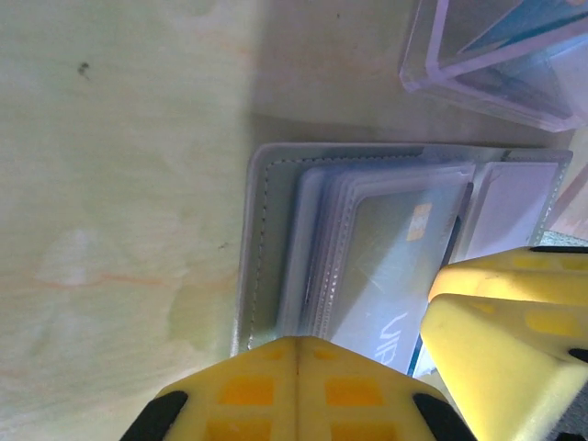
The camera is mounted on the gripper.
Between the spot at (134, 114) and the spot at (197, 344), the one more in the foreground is the spot at (134, 114).
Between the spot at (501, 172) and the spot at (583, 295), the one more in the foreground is the spot at (583, 295).
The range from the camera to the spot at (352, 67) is 3 in.
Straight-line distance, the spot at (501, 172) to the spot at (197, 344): 5 in.
